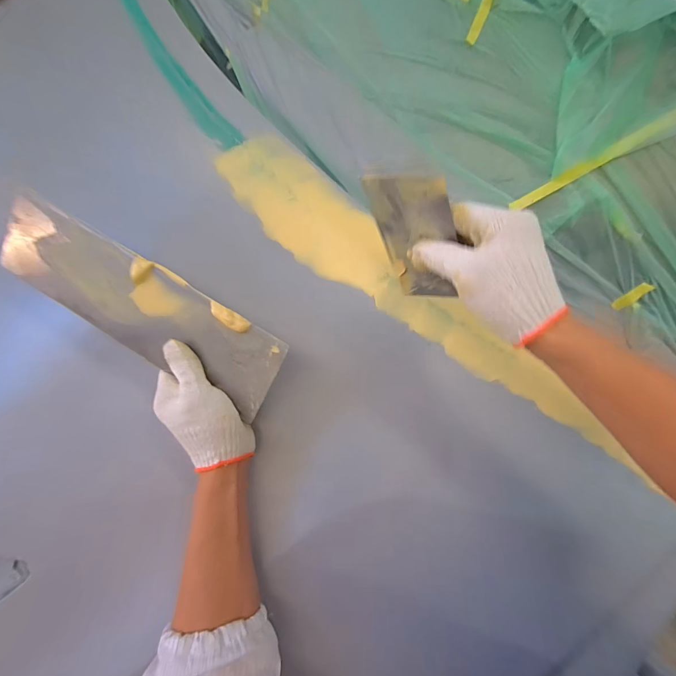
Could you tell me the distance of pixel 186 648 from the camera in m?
0.277

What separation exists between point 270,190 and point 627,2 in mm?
477

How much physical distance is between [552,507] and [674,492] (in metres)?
0.178

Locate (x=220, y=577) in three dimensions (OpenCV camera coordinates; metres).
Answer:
(-0.106, 0.213, 0.305)

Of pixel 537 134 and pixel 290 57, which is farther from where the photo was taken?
pixel 290 57

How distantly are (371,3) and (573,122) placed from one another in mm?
355

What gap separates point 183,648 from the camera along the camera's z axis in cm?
27.7

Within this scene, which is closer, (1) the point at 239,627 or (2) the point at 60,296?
(1) the point at 239,627

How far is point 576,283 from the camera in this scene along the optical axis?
509mm

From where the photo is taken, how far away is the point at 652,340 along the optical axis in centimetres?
49.3

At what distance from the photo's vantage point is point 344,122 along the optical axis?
53.9cm

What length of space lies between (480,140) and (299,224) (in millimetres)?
294

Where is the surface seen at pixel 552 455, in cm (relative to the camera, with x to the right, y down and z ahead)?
(26.4, 14.4, 42.8)

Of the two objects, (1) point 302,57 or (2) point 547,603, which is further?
(1) point 302,57

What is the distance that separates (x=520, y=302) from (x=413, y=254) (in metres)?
0.103

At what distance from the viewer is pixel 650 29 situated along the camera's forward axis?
0.428 metres

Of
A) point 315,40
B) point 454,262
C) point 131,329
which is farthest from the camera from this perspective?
point 315,40

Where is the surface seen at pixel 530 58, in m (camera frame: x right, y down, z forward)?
(0.265, -0.386, 0.474)

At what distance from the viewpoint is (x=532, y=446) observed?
1.414 ft

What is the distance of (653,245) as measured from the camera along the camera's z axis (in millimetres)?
475

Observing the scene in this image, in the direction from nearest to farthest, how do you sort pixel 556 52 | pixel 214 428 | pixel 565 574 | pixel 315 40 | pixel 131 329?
pixel 214 428, pixel 131 329, pixel 565 574, pixel 556 52, pixel 315 40

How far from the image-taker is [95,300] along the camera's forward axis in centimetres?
36.8

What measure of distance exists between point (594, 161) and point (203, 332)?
21.07 inches
